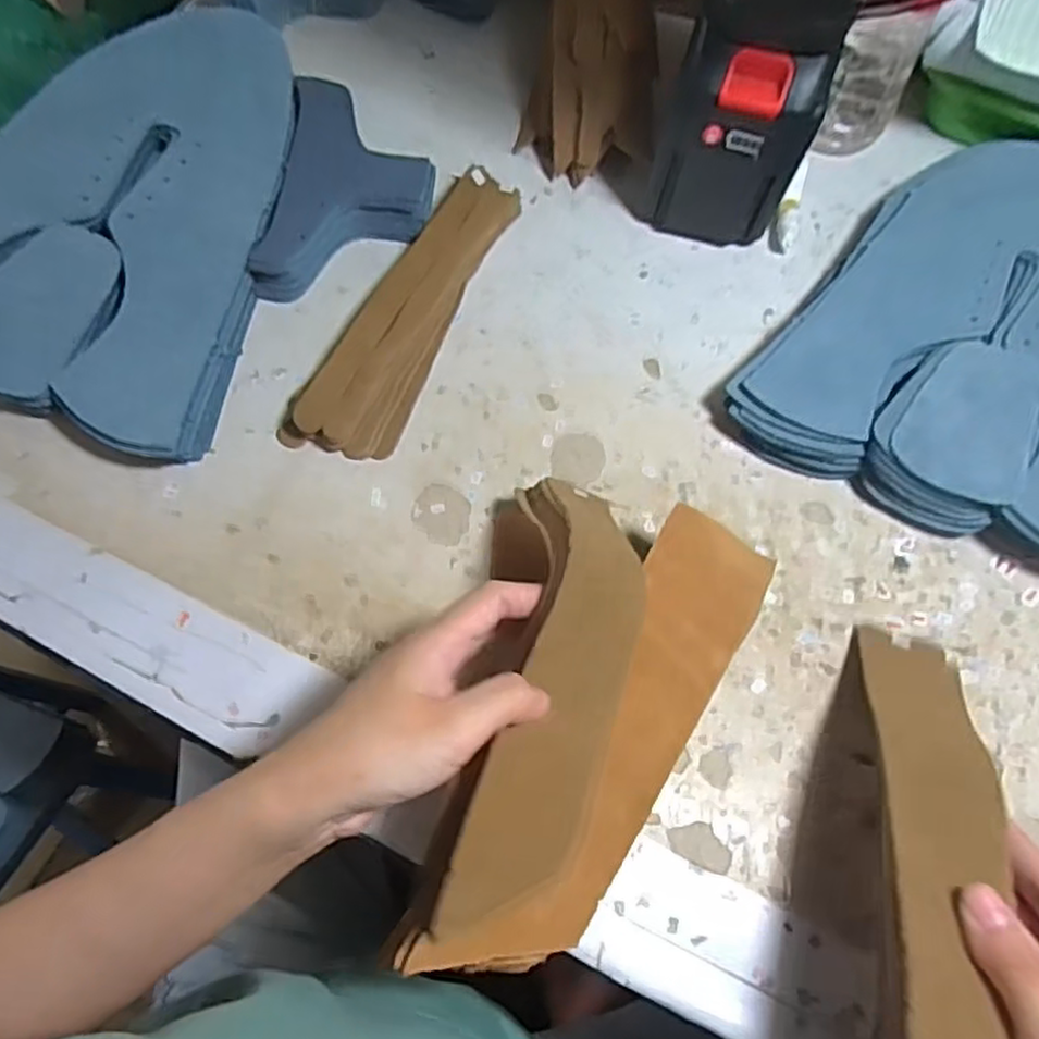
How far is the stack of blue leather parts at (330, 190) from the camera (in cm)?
46.1
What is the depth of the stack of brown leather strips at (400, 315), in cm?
43.7
